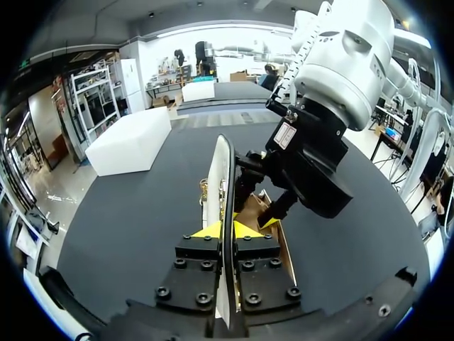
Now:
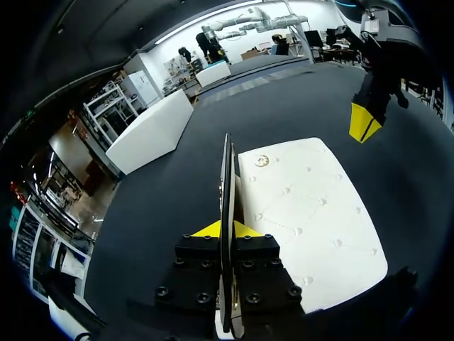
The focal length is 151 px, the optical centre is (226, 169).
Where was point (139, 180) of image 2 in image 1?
[112, 188]
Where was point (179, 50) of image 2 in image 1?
[175, 51]
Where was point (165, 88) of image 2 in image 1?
[149, 84]
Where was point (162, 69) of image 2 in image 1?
[153, 64]
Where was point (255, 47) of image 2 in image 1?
[245, 70]
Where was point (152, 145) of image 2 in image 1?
[129, 159]
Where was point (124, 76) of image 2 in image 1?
[117, 59]
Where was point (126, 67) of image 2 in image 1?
[122, 51]
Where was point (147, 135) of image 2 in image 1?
[128, 150]
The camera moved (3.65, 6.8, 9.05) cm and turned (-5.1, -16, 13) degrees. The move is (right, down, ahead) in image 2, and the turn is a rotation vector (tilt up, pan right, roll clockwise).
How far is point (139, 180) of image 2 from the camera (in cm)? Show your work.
Match in image 1: (112, 188)
Lens distortion: too large to triangulate
Depth by eye: about 47.4 cm
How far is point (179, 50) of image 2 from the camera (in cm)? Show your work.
Match in image 1: (175, 51)
Lens distortion: too large to triangulate
Depth by eye: about 373.5 cm
